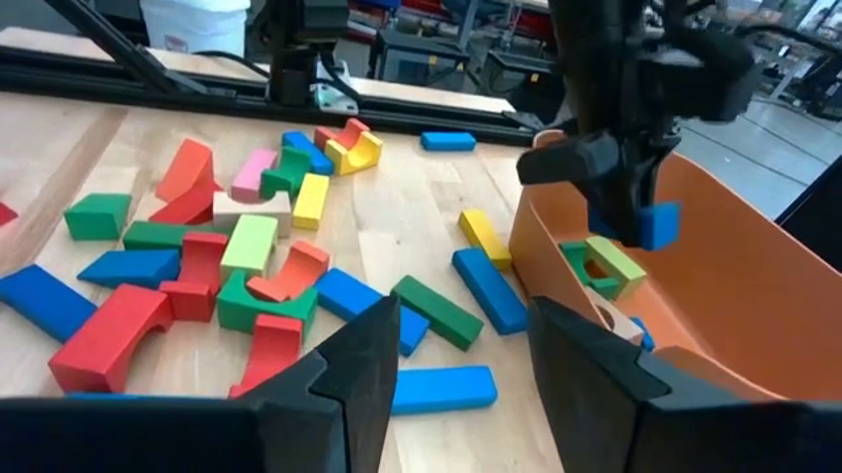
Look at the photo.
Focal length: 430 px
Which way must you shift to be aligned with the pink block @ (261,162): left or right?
left
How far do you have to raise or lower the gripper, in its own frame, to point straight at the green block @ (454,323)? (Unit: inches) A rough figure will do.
down 5 inches
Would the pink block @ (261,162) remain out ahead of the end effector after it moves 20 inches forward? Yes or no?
no
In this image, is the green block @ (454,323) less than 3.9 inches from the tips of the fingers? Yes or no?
no
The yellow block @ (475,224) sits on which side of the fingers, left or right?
right
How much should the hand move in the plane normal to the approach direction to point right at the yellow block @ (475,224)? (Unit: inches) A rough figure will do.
right 2 inches and down 3 inches
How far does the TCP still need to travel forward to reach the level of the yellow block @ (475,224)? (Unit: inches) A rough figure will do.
12 inches
